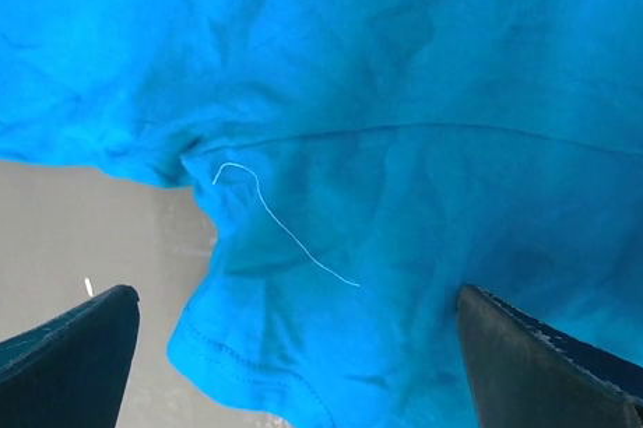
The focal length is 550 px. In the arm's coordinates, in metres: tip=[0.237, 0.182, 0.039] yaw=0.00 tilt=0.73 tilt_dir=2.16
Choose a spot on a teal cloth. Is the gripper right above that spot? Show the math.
Teal cloth: at (485, 84)
Spot straight below the gripper: (322, 276)
Gap right in the image ≈ 0.041 m
Gap up in the image ≈ 0.057 m
Image right, in the arm's axes = (cos(yaw), sin(yaw)) = (cos(0.00), sin(0.00)) = (1.000, 0.000)
Image up, in the arm's axes = (-sin(yaw), cos(yaw)) = (0.000, 1.000)
Move = gap right × image right + gap up × image up = 0.041 × (1.000, 0.000) + 0.057 × (0.000, 1.000) = (0.041, 0.057) m
Target = tip + move = (0.237, 0.182) + (0.041, 0.057) = (0.278, 0.239) m
Distance to move = √(0.041² + 0.057²) = 0.070 m
Lined up (within 0.02 m)? 0.070 ≥ 0.02, so no
